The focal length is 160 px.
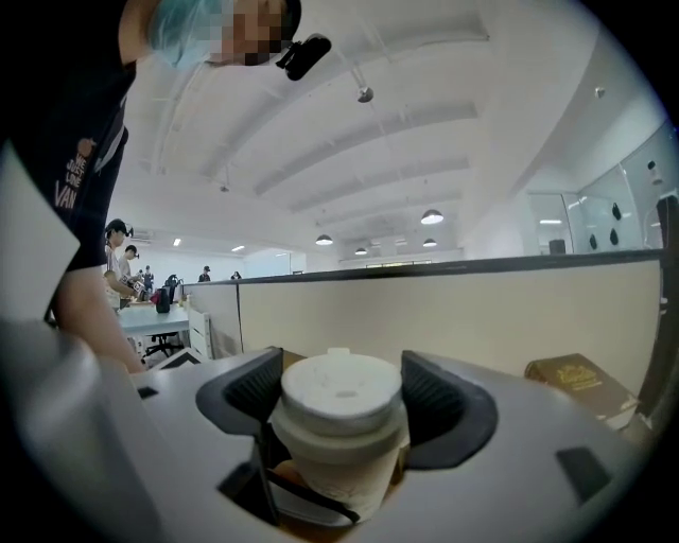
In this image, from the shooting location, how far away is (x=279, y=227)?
16.472 ft

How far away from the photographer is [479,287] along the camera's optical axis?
283 millimetres

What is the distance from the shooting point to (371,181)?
3.708 m

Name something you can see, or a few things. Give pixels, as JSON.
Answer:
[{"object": "book", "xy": [578, 381]}, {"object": "lid", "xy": [343, 395]}]

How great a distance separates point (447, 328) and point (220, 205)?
5.320 meters

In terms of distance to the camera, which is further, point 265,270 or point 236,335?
point 265,270

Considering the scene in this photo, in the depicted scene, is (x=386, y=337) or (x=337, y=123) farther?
(x=337, y=123)

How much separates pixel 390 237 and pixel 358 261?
1.584 m

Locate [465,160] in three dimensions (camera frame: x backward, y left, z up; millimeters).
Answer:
(-2614, -2753, 2502)

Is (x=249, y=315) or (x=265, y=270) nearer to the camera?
(x=249, y=315)

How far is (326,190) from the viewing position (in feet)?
13.301

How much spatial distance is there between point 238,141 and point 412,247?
5.909 meters

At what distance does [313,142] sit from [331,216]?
280.3cm

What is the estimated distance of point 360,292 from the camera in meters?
0.419

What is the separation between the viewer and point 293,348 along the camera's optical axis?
529mm

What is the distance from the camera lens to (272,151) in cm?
264.5

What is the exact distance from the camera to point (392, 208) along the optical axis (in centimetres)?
457.8

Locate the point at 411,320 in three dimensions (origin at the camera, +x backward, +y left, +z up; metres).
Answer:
(-0.351, -0.162, -0.114)
